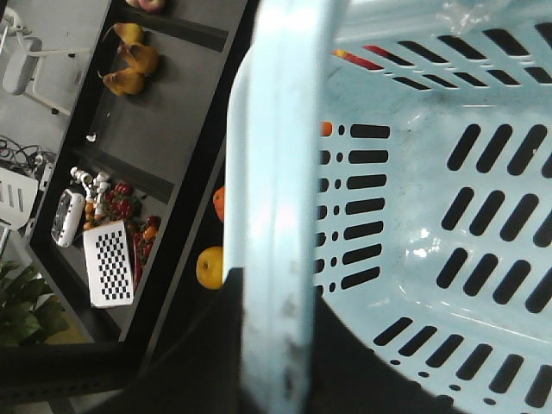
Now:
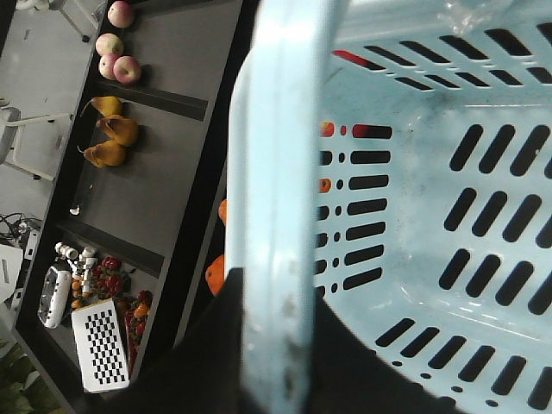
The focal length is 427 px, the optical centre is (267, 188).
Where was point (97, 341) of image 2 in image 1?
[106, 260]
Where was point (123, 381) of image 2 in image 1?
[128, 298]
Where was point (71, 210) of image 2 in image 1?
[87, 137]
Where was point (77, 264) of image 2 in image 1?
[91, 187]
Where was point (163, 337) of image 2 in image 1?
[169, 258]
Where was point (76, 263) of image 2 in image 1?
[90, 187]
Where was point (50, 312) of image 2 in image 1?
[63, 231]
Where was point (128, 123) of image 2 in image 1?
[149, 52]
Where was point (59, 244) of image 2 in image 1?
[74, 168]
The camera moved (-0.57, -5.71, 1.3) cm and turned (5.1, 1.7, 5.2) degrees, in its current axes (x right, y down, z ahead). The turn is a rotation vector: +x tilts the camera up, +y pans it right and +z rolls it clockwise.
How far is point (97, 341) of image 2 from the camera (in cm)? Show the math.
Same point in image 1: (106, 260)
Lens distortion: small
With the camera's turn undone = (106, 260) rotated by (-5.1, -1.7, -5.2) degrees = (97, 316)
Parallax in y = 316 − 341 = -25 px
Pixels from centre = 316 − 188 = 128 px
Depth = (focal length × move down − pixels from centre × move ahead) ÷ parallax = (427 × (-5.71) − 128 × 1.3) ÷ (-25) = (-2438.17 − 166.4) ÷ (-25) = -2604.57 ÷ (-25) = 104.2 cm
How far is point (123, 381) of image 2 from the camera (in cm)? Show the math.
Same point in image 1: (128, 298)
Lens distortion: small
With the camera's turn undone = (128, 298) rotated by (-5.1, -1.7, -5.2) degrees = (122, 354)
Parallax in y = 354 − 381 = -27 px
Pixels from centre = 354 − 188 = 166 px
Depth = (focal length × move down − pixels from centre × move ahead) ÷ parallax = (427 × (-5.71) − 166 × 1.3) ÷ (-27) = (-2438.17 − 215.8) ÷ (-27) = -2653.97 ÷ (-27) = 98.3 cm
